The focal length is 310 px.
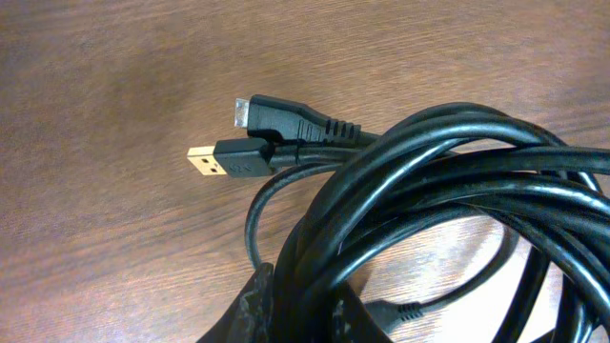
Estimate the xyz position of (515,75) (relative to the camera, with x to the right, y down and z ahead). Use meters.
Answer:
(0.152, -0.070, 0.223)

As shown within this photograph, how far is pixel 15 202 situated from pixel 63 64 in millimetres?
103

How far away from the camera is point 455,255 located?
0.704 feet

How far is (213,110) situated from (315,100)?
7.2cm

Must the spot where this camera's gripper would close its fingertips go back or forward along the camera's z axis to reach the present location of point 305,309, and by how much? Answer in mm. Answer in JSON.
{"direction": "back", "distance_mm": 17}

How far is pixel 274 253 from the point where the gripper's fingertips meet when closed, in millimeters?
122

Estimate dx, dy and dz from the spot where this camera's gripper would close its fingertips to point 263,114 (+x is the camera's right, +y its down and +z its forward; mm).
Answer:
(-17, -58, 35)

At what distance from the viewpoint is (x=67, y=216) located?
0.702 ft

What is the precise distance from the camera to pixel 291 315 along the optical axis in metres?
0.079

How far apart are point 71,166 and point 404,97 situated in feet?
0.790

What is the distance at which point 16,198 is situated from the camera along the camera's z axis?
0.703ft

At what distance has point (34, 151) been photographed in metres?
0.216

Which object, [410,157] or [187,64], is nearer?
[410,157]

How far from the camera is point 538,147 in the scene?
8.2 cm

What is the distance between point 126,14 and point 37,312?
0.217 meters

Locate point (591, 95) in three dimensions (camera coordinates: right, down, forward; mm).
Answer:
(207, -55, 222)

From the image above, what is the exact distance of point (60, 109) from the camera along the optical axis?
0.218 metres

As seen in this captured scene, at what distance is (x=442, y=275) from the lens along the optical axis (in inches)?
8.41

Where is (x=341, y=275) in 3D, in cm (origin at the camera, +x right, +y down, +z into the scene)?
(0.9, 2.6, 7.9)

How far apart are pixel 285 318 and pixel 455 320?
183mm

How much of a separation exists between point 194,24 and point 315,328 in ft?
0.730

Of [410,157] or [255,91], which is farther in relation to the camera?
[255,91]

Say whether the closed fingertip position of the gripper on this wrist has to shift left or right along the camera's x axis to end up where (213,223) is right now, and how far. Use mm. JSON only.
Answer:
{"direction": "left", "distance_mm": 63}

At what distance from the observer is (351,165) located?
0.083 meters
